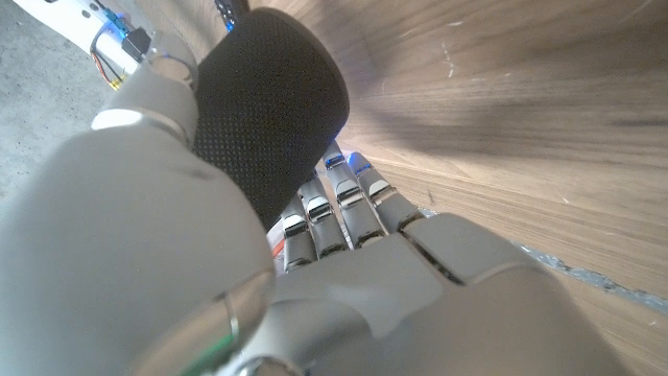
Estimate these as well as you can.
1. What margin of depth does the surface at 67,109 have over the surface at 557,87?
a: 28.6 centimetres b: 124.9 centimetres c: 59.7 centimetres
c
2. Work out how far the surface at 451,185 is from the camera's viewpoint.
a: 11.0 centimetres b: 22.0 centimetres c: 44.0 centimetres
b
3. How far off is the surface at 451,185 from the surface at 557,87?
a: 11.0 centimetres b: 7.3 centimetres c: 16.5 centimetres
a
